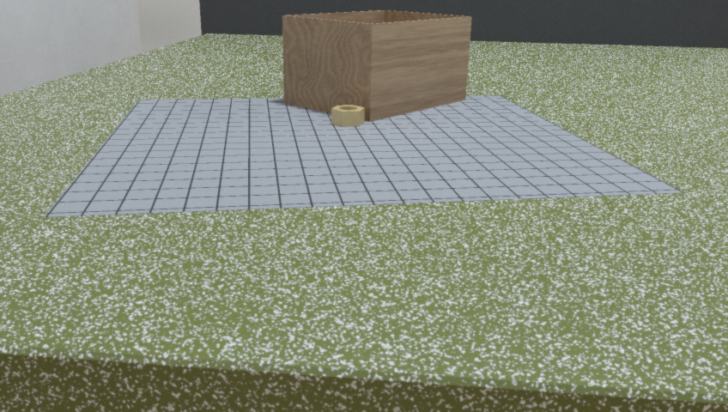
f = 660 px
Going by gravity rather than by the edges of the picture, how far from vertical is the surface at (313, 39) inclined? 0 deg
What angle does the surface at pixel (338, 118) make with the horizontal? 90 deg
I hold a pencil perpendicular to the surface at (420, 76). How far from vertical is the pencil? 90 deg
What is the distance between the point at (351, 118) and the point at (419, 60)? 0.102 metres
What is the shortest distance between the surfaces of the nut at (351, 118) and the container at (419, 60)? 0.005 metres
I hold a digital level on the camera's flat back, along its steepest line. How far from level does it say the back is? 70 deg
